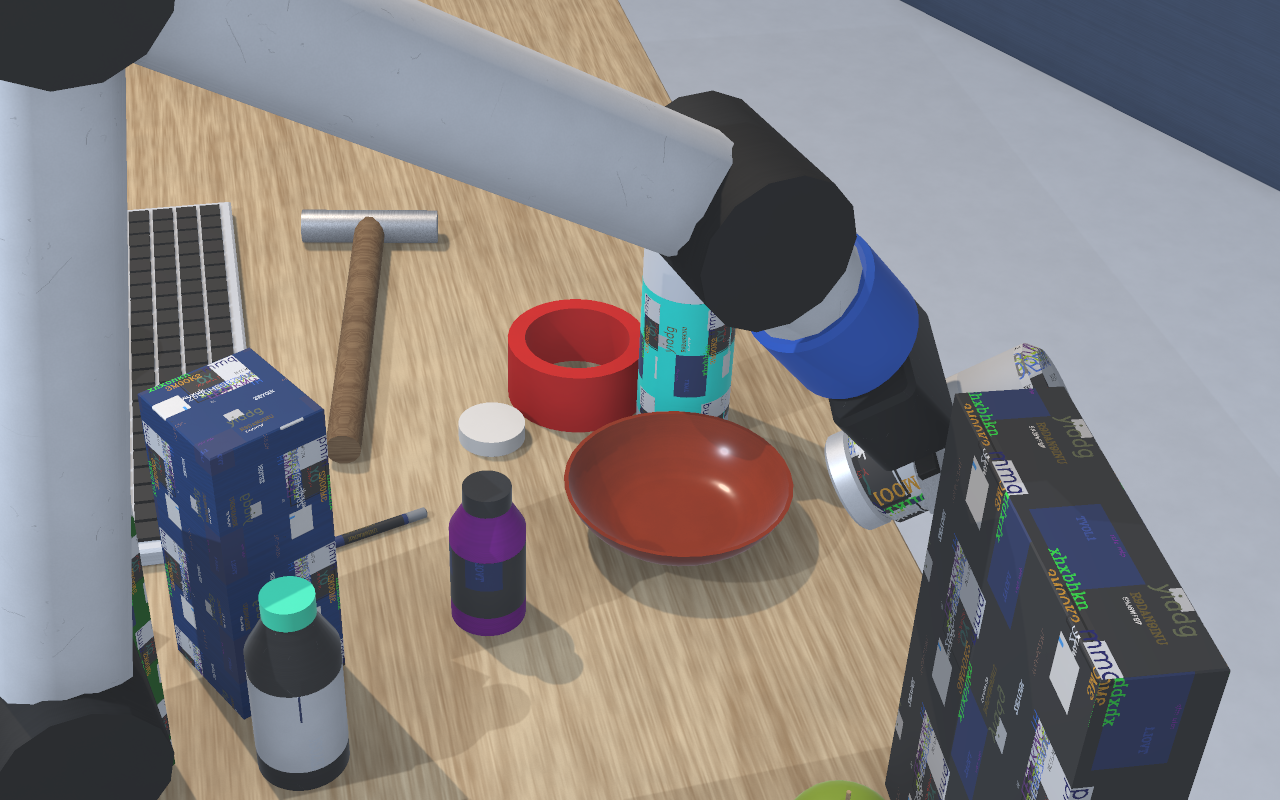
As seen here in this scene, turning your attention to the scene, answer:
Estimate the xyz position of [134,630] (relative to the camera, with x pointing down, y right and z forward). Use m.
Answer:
(0.122, -0.267, 0.947)

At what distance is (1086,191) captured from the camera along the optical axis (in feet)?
10.006

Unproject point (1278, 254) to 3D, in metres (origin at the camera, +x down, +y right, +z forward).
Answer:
(-0.236, 1.036, 2.909)

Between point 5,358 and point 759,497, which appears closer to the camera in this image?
point 5,358

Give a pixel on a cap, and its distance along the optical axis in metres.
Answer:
(491, 429), 1.266 metres

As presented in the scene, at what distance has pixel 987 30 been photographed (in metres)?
3.486

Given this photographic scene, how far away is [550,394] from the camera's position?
127.2 cm

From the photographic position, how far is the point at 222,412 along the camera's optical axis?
0.970 metres

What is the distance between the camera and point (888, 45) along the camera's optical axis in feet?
11.411

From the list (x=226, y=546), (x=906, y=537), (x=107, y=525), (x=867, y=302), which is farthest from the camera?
(x=906, y=537)

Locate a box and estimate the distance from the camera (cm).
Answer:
(1047,625), 76.6 cm

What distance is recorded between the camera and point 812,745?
105.6 cm

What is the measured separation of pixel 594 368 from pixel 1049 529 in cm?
53.4

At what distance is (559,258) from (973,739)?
0.703m

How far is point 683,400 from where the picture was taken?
1.253 meters

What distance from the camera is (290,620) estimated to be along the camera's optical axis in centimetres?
95.0

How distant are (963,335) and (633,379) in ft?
4.869

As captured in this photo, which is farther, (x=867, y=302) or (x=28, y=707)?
(x=867, y=302)

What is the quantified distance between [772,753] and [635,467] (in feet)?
0.860
